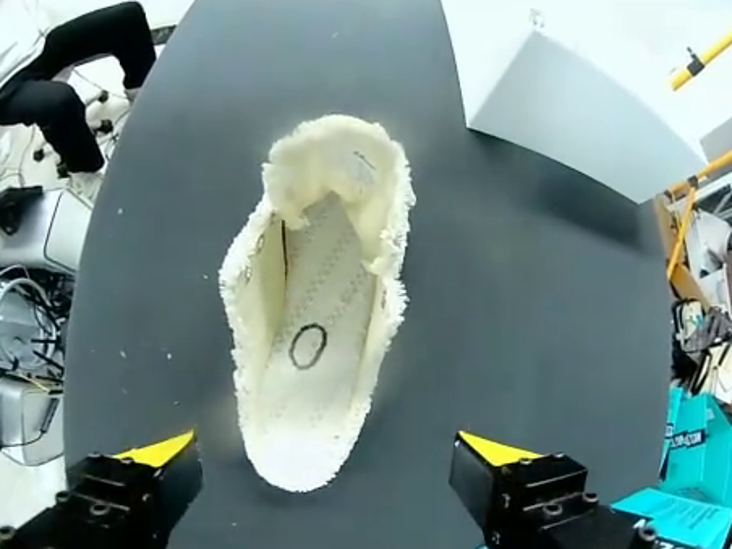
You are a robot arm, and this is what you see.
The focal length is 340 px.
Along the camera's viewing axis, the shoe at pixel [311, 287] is 23.8 cm out.
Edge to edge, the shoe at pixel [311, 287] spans 8.1 cm.
